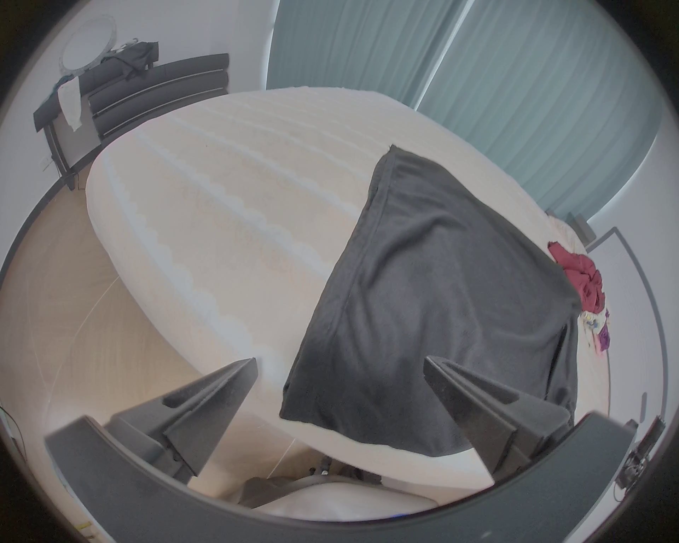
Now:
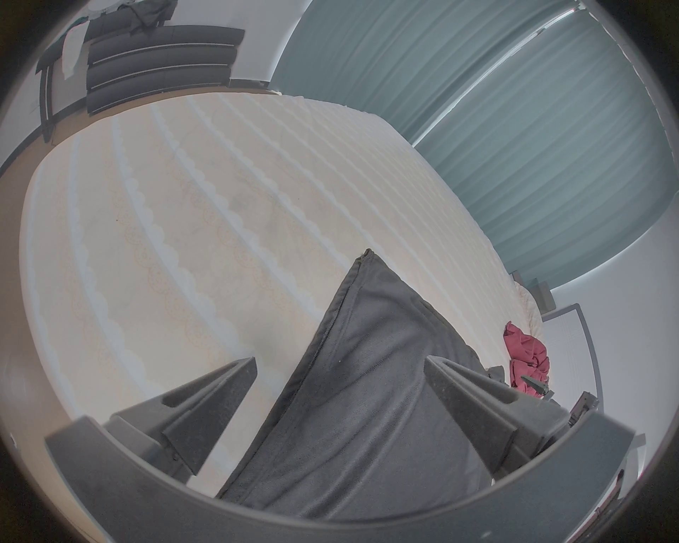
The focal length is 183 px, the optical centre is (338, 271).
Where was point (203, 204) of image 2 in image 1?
[271, 135]
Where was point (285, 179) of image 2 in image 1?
[321, 124]
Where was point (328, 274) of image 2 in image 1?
[372, 164]
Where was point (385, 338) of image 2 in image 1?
[431, 200]
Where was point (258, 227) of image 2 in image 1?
[314, 143]
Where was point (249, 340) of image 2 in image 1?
[327, 187]
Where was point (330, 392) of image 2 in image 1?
[399, 220]
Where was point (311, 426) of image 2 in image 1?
[391, 240]
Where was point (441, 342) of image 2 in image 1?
[483, 219]
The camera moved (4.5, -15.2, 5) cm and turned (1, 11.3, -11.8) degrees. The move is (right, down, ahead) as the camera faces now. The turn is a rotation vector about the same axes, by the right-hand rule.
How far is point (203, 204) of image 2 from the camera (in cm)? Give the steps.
Match in image 1: (271, 135)
Lens distortion: too large to triangulate
Depth ≈ 16.4 cm
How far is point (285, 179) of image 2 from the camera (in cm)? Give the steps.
Match in image 1: (321, 124)
Lens distortion: too large to triangulate
Depth ≈ 24.6 cm
